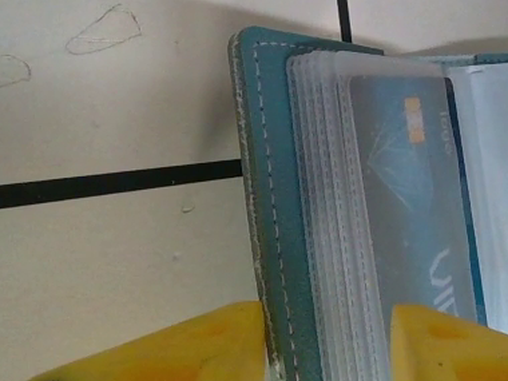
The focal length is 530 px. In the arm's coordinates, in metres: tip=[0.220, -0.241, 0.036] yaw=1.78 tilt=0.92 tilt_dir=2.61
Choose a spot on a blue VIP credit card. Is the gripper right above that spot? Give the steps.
Blue VIP credit card: at (405, 120)
Where the gripper would land: (310, 325)
Gap right in the image ≈ 0.030 m
Gap up in the image ≈ 0.043 m
Image right, in the arm's axes = (cos(yaw), sin(yaw)) = (cos(1.78), sin(1.78)) = (-0.208, 0.978)
Image up, in the arm's axes = (-sin(yaw), cos(yaw)) = (-0.978, -0.208)
Move = gap right × image right + gap up × image up = 0.030 × (-0.208, 0.978) + 0.043 × (-0.978, -0.208) = (-0.048, 0.020) m
Target = tip + move = (0.220, -0.241) + (-0.048, 0.020) = (0.172, -0.221) m
Distance to move = √((-0.048)² + 0.020²) = 0.052 m
Lined up (within 0.02 m)? 0.052 ≥ 0.02, so no
